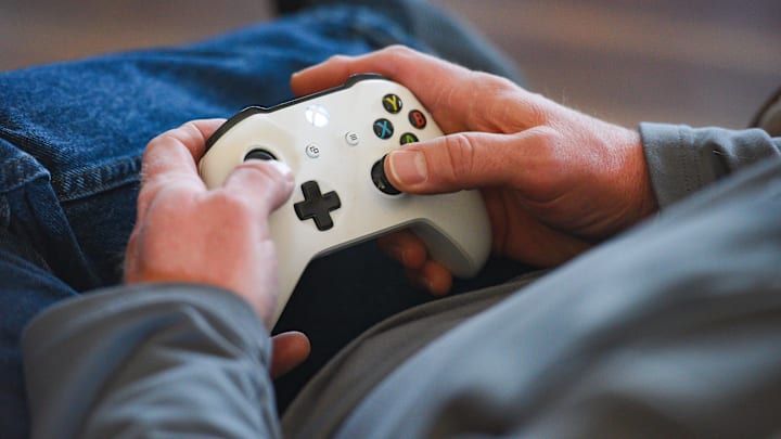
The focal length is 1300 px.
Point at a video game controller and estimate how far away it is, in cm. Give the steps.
Position in the image: (347, 177)
Opposite edges: (221, 127), (488, 233)
Size in the image = √((488 − 221)² + (233 − 127)²) = 287 px
Actual size ≈ 13.5 cm
Distance = focal length × actual size ÷ size in the image = 1300 × 13.5 ÷ 287 = 61.1 cm
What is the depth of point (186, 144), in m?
0.595
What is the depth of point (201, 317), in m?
0.492
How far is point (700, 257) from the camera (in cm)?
46.7
